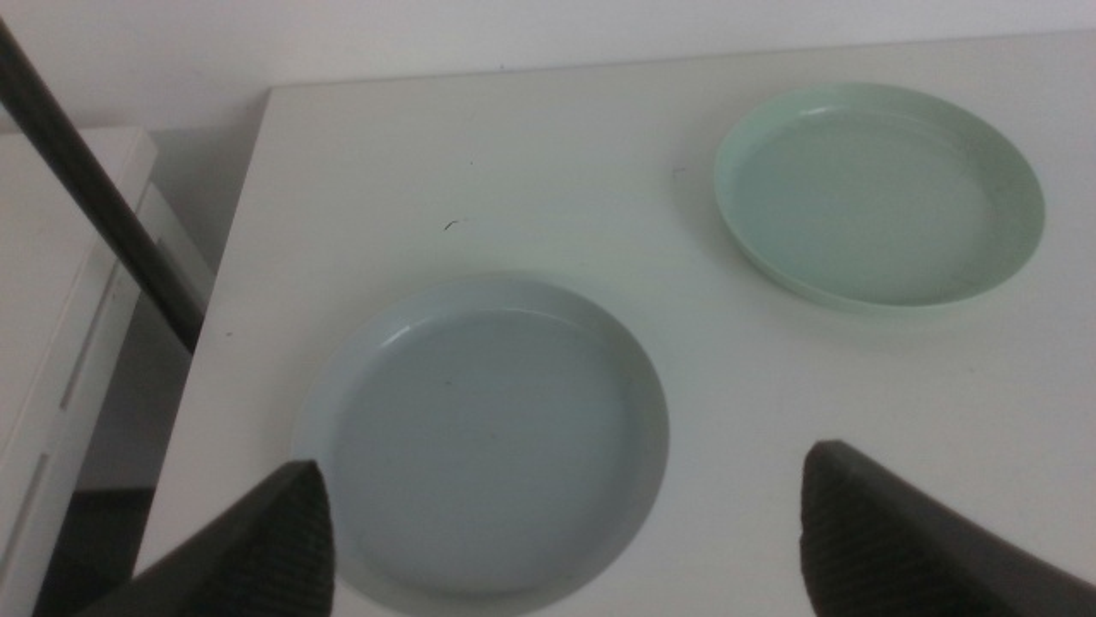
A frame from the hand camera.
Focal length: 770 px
**Question:** Does the green bowl measure wider than 20 inches across? Write 1 for yes and 0 for no.
**Answer:** 0

**Question:** camera to the green bowl distance pls
**Answer:** approximately 20.0 inches

